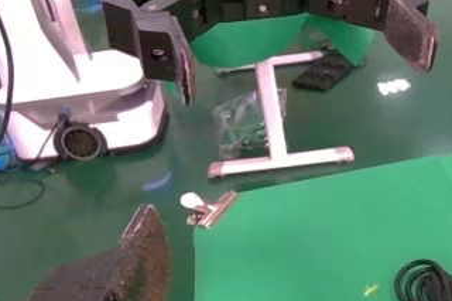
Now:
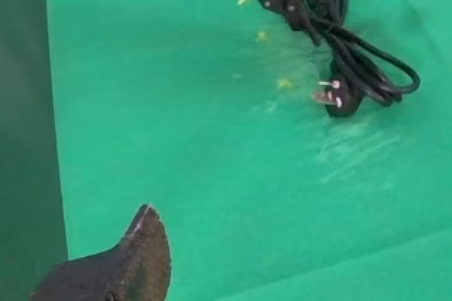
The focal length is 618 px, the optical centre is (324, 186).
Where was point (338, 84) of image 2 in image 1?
out of view
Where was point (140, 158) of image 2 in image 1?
out of view
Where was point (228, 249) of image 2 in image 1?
out of view
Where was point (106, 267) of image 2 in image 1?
on the gripper
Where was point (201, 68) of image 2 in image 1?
out of view
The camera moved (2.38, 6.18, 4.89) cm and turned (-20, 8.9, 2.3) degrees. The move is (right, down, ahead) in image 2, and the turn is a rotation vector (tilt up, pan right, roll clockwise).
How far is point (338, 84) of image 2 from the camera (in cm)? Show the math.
Same point in image 1: out of view, so can't triangulate
Depth by eye ≈ 49.1 cm
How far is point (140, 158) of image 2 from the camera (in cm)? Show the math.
Same point in image 1: out of view, so can't triangulate
Depth by eye ≈ 47.4 cm
